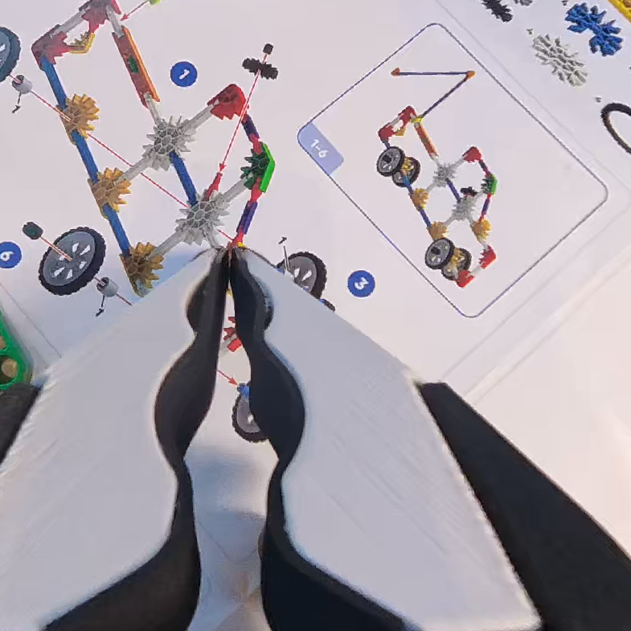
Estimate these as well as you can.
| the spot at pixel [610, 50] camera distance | 18.9 centimeters |
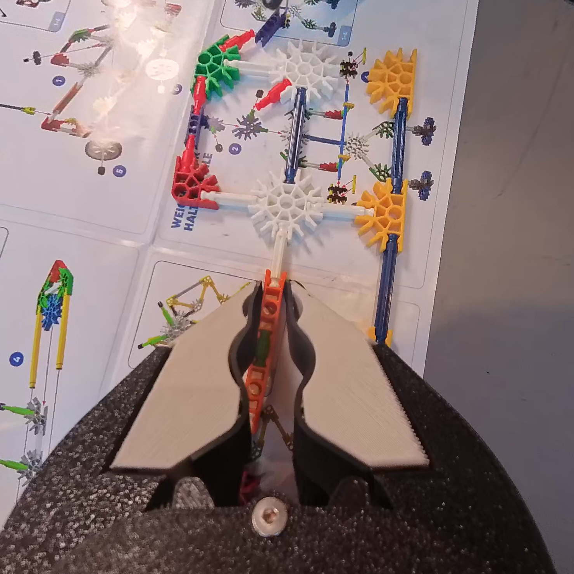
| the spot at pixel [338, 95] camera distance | 18.3 centimeters |
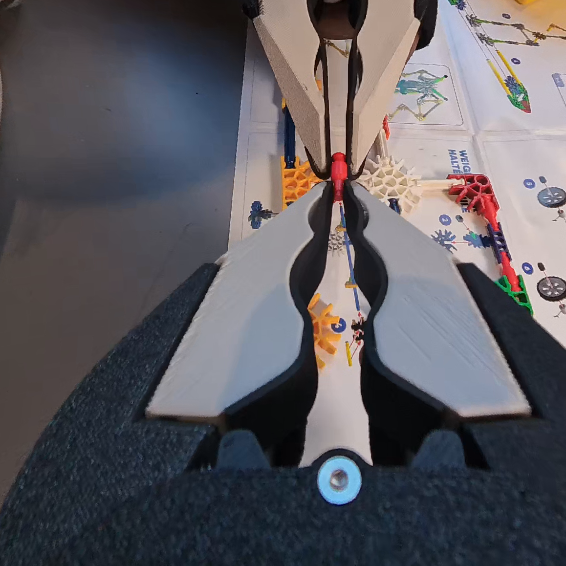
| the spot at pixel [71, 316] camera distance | 18.8 centimeters |
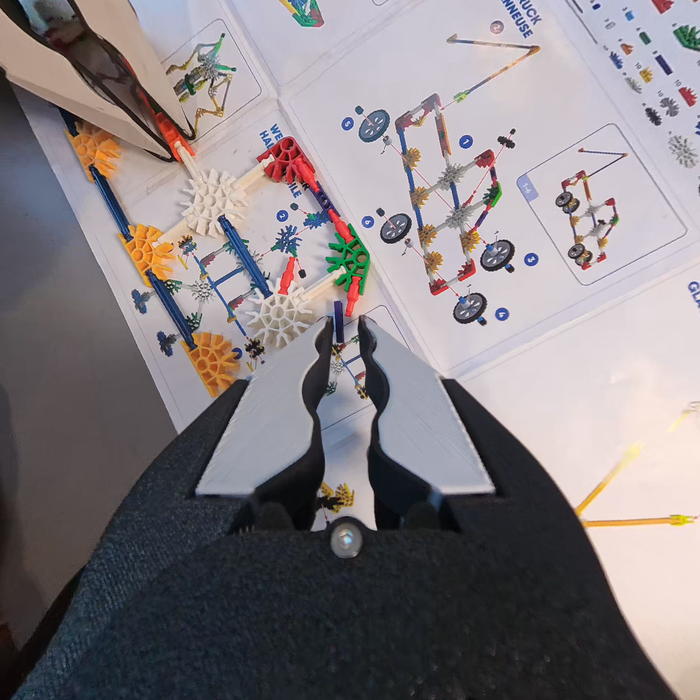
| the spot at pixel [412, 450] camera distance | 7.2 centimeters |
